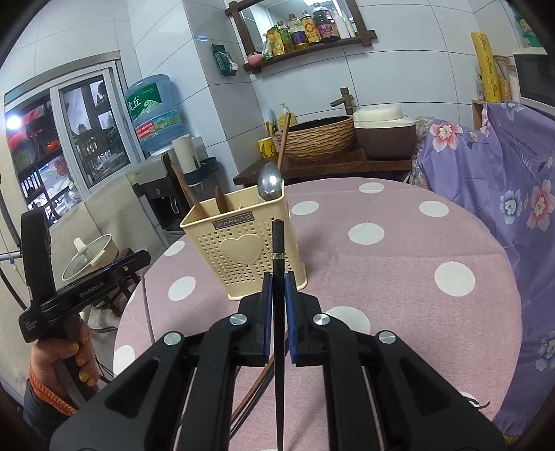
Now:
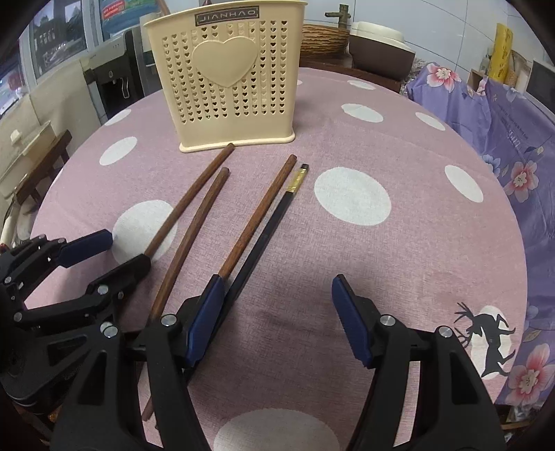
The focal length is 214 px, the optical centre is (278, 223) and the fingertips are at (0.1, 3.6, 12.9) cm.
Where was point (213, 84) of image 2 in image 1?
[240, 263]
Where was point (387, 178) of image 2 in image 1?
[372, 307]
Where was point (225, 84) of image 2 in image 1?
[248, 263]
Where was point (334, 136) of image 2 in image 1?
[336, 274]
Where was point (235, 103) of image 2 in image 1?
[258, 272]
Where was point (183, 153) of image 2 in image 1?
[231, 301]
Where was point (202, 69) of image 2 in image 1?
[230, 255]
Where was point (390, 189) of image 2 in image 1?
[372, 317]
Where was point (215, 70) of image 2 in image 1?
[238, 256]
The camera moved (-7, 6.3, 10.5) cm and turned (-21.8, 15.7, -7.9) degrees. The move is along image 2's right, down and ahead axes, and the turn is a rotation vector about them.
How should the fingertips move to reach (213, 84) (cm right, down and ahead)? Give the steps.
Match in image 1: (240, 263)
Lens distortion: too large to triangulate
Depth ≈ 16.0 cm
Right of the camera ≈ -5.9 cm
Down from the camera ≈ -12.9 cm
Offset = (right, down, depth) - fingertips = (-5.9, -12.9, 16.0) - (0.1, 3.6, 12.9) = (-6.0, -16.5, 3.1) cm
Would closing now pinch that exact spot? no
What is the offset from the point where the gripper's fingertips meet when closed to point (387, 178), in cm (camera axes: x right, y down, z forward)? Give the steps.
Match in image 1: (372, 307)
Lens distortion: large, but it mostly cancels out here
With the camera's turn undone = (372, 307) rotated by (21.8, -15.7, 7.9) degrees = (298, 225)
Shift in x = 298 - 387 = -89 px
Pixels from centre = 298 - 278 = 20 px
Depth = (focal length × move right - pixels from centre × move ahead) / shift = (214 × (-7) - 20 × 10.5) / (-89) = (-1498 - 210) / (-89) = -1708 / (-89) = 19.2 cm
Right of the camera ≈ 11.1 cm
Down from the camera ≈ -4.6 cm
Offset = (right, down, depth) - fingertips = (11.1, -4.6, 19.2) - (0.1, 3.6, 12.9) = (11.0, -8.2, 6.3) cm
Would closing now pinch that exact spot? no
